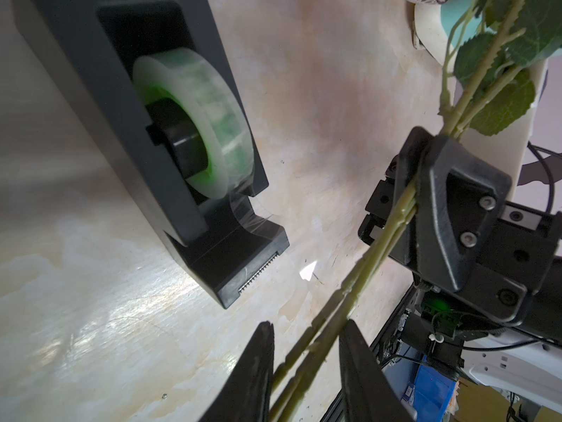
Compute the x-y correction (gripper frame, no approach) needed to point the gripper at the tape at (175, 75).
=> The sideways and vertical offset from the gripper's axis to the tape at (175, 75) is 37 millimeters left and 88 millimeters up.
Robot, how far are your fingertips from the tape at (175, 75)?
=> The fingertips are 96 millimeters from the tape at (175, 75).
